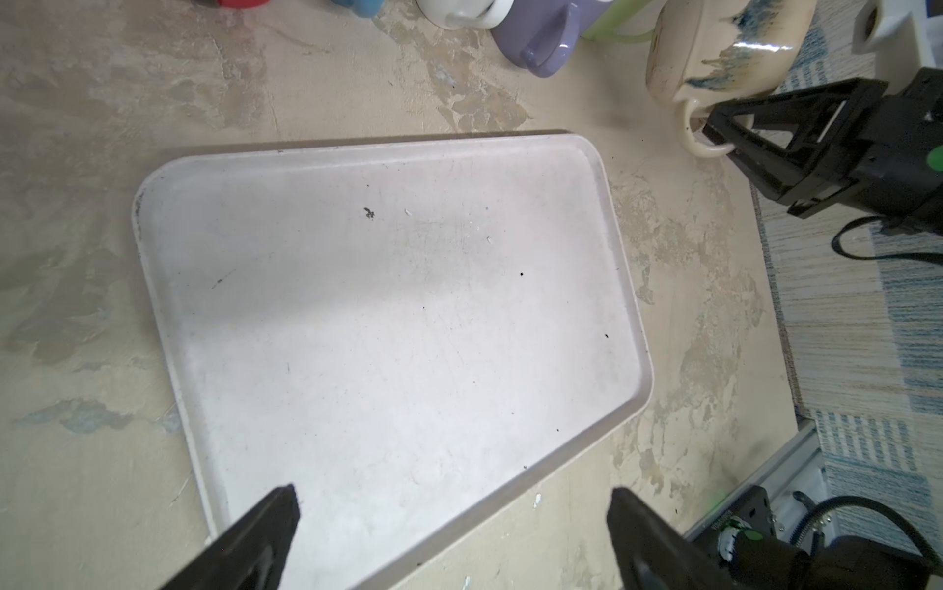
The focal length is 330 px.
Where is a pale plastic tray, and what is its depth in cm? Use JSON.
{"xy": [404, 355], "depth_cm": 24.0}
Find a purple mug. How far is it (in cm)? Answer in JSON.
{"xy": [541, 27], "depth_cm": 27.8}
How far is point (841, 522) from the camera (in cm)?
50.4
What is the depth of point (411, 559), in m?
0.22
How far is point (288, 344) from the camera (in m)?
0.21
